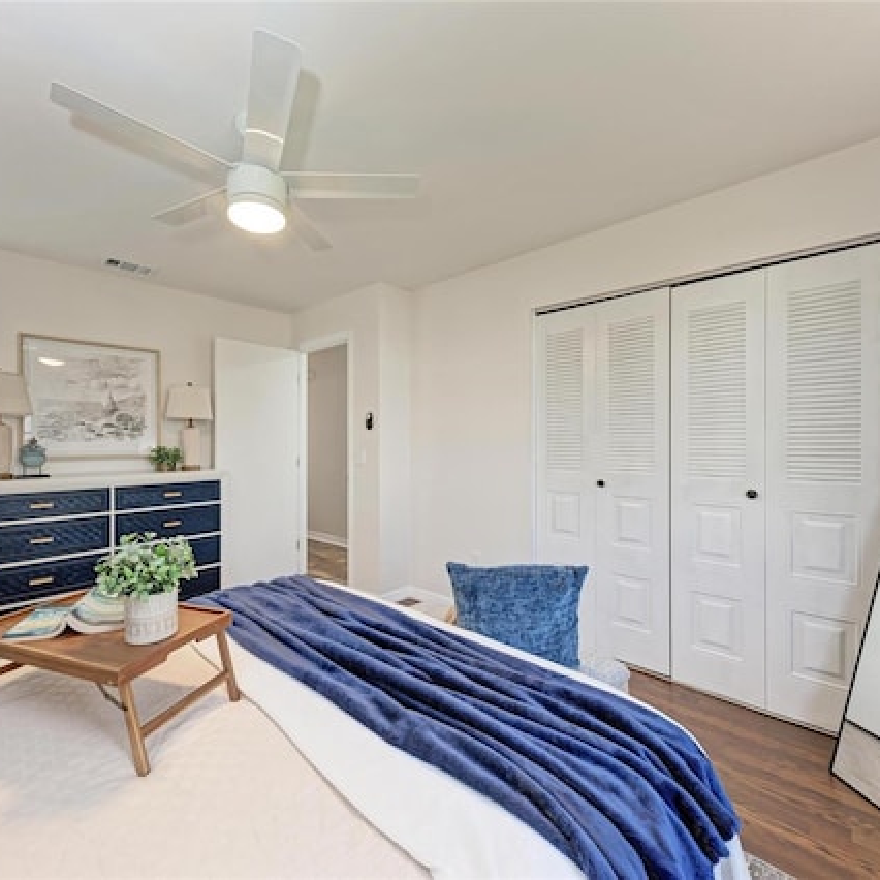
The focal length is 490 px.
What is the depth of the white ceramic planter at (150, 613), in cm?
129.3
